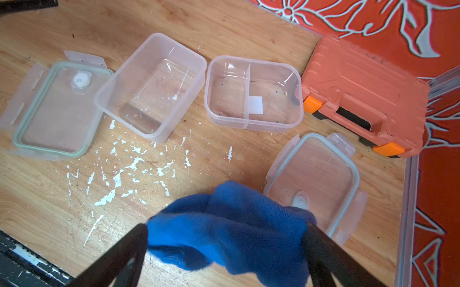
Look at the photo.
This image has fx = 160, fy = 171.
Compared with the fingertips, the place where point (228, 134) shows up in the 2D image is higher.
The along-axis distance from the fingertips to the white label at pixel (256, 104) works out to 32 centimetres.
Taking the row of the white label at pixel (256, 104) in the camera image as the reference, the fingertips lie below it.
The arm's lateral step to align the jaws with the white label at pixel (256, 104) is 7 centimetres right.
